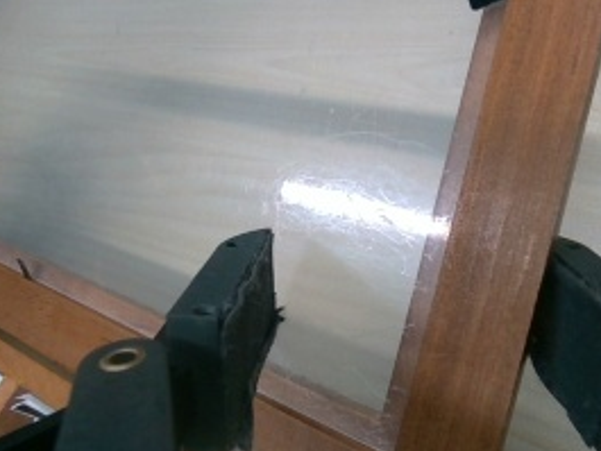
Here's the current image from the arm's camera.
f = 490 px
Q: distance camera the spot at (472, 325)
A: about 8.0 cm
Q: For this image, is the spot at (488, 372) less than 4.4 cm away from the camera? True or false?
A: false
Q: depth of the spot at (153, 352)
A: about 7.0 cm
